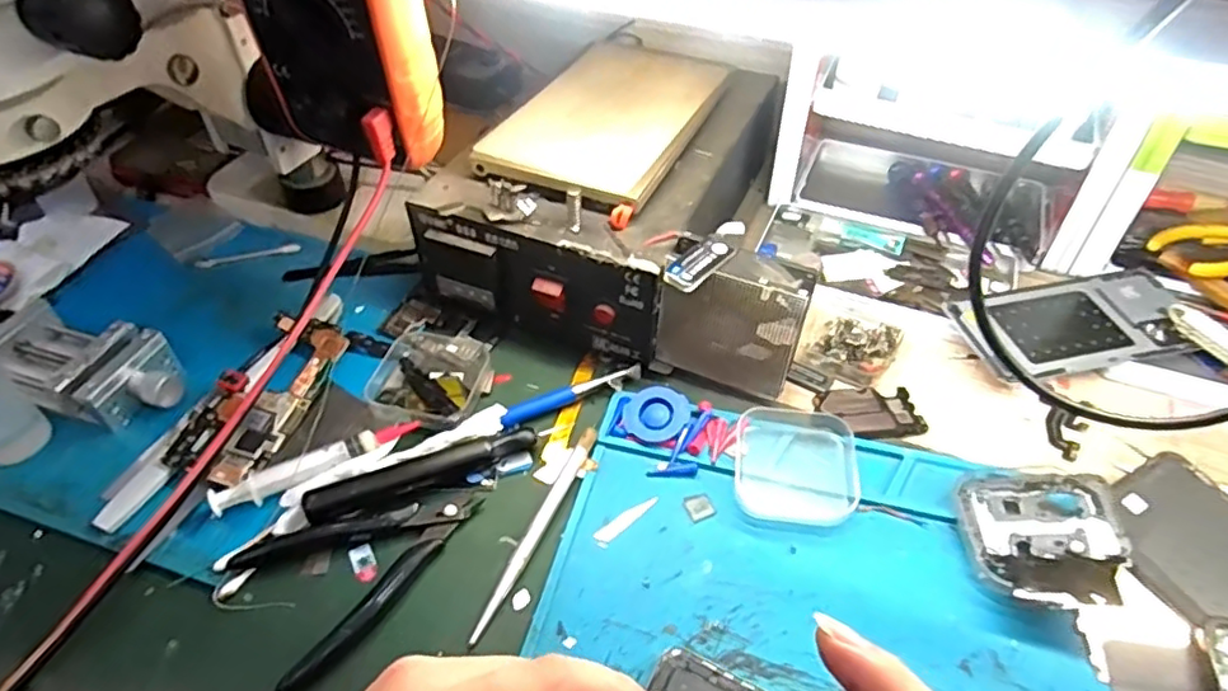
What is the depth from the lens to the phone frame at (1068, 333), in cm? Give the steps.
Opposite edges: (966, 339), (1180, 301)
Actual size across the view ~ 14.1 cm
Size in pixels = sqrt((1180 - 966)**2 + (339 - 301)**2) = 217 px
Focal length ~ 710 px
Depth = focal length * actual size / size in pixels = 710 * 14.1 / 217 = 46.1 cm
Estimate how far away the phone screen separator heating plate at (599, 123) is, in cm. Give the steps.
Opposite edges: (471, 167), (731, 71)
Actual size across the view ~ 18.4 cm
Size in pixels = sqrt((731 - 471)**2 + (167 - 71)**2) = 277 px
Depth = focal length * actual size / size in pixels = 710 * 18.4 / 277 = 47.2 cm
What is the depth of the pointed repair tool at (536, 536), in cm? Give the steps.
Opposite edges: (593, 428), (469, 649)
Actual size across the view ~ 13.2 cm
Size in pixels = sqrt((593 - 469)**2 + (649 - 428)**2) = 253 px
Depth = focal length * actual size / size in pixels = 710 * 13.2 / 253 = 37.0 cm
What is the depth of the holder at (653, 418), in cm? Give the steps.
Opposite edges: (622, 414), (691, 414)
Actual size across the view ~ 4.0 cm
Size in pixels = 691 - 622 = 69 px
Depth = focal length * actual size / size in pixels = 710 * 4.0 / 69 = 41.2 cm
